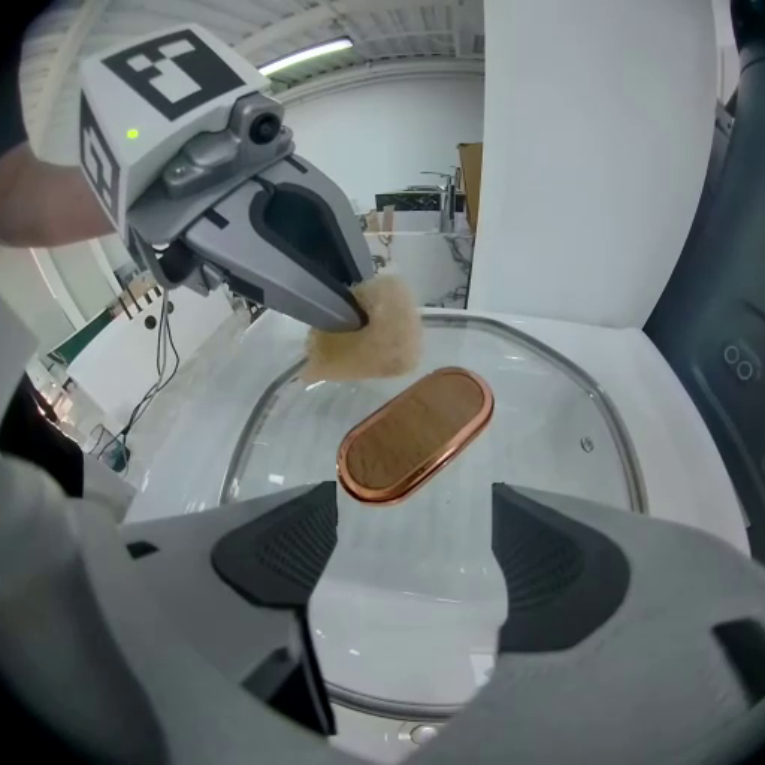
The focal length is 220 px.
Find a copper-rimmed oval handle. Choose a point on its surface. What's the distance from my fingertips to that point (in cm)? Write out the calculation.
Where the fingertips would meet: pixel (398, 479), depth ≈ 10.7 cm
Copper-rimmed oval handle: pixel (419, 435), depth ≈ 8.9 cm
Forward = object depth − fingertip depth = 8.9 − 10.7 = -1.8 cm
Right of the fingertips ≈ 1.0 cm
Down from the fingertips ≈ -2.8 cm
Distance = √(forward² + right² + down²) = √((-1.8)² + 1.0² + (-2.8)²) = 3.5 cm
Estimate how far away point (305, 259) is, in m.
0.105
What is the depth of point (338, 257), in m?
0.125
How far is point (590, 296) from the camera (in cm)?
23.2
